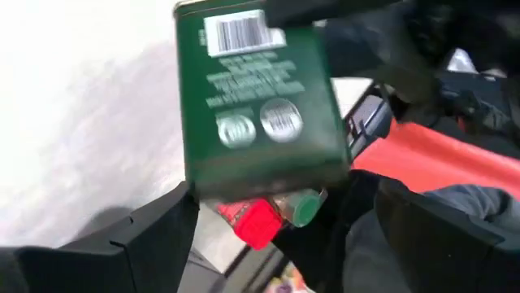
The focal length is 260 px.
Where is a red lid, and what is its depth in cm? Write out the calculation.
Position in the image: (258, 225)
Opposite edges: (245, 241), (273, 208)
Size in the image = √((273 - 245)² + (241 - 208)²) = 43 px
Actual size ≈ 4.5 cm
Distance = focal length × actual size / size in the image = 260 × 4.5 / 43 = 27.2 cm
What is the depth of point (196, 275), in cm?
26.2
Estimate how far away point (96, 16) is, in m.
0.195
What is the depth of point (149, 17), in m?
0.218
